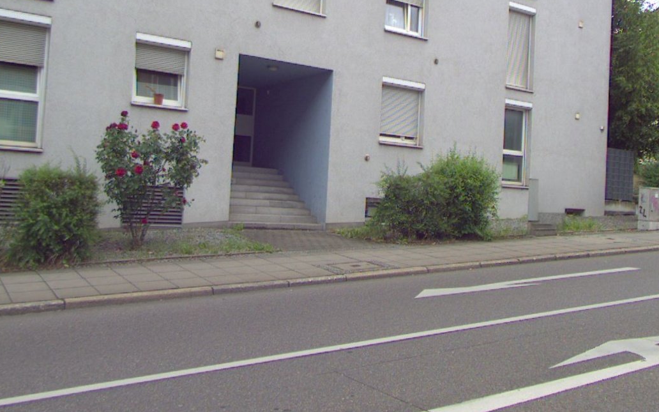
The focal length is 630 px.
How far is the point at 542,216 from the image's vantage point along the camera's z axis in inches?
594

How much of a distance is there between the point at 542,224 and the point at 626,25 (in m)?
11.0

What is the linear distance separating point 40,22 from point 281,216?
6.50 metres

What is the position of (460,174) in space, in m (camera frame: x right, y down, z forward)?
(2.75, -0.64, 13.39)

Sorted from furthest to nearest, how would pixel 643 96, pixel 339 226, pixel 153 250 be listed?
pixel 643 96, pixel 339 226, pixel 153 250

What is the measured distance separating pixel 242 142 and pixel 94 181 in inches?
359

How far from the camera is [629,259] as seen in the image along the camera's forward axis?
453 inches

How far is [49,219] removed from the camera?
913 cm

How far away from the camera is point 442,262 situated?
1065cm

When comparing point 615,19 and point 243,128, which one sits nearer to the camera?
point 243,128

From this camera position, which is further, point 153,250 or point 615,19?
point 615,19

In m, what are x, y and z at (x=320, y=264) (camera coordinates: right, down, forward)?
(-0.16, 0.85, 9.84)

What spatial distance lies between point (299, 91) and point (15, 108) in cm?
699

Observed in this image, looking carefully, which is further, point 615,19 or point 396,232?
point 615,19

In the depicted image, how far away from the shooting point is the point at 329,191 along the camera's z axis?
14983 mm

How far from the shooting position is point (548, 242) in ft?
43.1

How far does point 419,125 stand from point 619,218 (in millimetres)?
6019

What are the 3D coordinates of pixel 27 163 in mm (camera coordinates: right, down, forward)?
(-4537, -614, 9201)

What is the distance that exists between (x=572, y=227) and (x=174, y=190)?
9545mm

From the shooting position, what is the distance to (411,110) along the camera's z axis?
54.2ft

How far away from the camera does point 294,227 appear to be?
46.6 ft

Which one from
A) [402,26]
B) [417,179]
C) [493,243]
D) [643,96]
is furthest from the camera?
[643,96]

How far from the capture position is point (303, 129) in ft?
51.7
